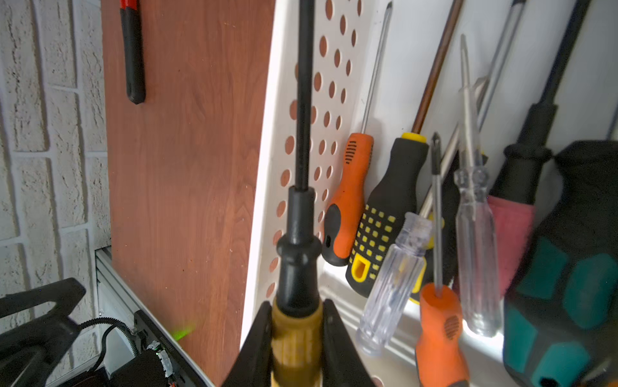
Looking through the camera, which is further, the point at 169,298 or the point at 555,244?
the point at 169,298

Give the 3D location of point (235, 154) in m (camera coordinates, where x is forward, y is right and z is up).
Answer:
(0.222, -0.064, 0.033)

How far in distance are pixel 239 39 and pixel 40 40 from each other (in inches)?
16.83

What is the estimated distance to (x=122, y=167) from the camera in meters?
0.37

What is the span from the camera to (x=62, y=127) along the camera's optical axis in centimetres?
40.8

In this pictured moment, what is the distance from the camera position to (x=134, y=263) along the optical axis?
387 mm

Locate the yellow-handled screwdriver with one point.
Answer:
(297, 261)

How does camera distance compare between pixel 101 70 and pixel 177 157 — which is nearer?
pixel 177 157

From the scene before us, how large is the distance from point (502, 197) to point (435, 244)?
0.04 meters

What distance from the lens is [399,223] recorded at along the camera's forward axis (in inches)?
4.64

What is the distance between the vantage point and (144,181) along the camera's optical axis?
335 mm

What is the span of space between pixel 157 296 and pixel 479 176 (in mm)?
435

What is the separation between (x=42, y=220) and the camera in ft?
1.36

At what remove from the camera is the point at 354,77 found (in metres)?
0.14

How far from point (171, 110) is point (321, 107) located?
24.0 centimetres

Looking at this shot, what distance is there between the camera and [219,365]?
0.28 meters

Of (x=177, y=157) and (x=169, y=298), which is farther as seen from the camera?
(x=169, y=298)

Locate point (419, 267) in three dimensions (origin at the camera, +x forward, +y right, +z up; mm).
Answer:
(110, 62, -37)
